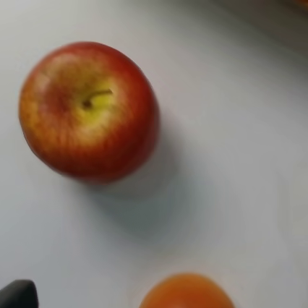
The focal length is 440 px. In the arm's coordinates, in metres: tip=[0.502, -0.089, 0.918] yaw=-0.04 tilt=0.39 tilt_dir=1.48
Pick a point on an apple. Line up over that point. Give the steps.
Apple: at (88, 108)
Spot straight below the gripper: (189, 212)
Gap right in the image ≈ -0.058 m
Gap up in the image ≈ 0.064 m
Image right, in the arm's axes = (cos(yaw), sin(yaw)) = (cos(-0.04), sin(-0.04)) = (0.999, -0.040)
Image up, in the arm's axes = (-sin(yaw), cos(yaw)) = (0.040, 0.999)
Move = gap right × image right + gap up × image up = -0.058 × (0.999, -0.040) + 0.064 × (0.040, 0.999) = (-0.055, 0.066) m
Goal = tip + move = (0.502, -0.089) + (-0.055, 0.066) = (0.447, -0.023) m
Length of the move = √((-0.055)² + 0.066²) = 0.086 m
Already lined up (within 0.02 m)? 0.086 ≥ 0.02, so no
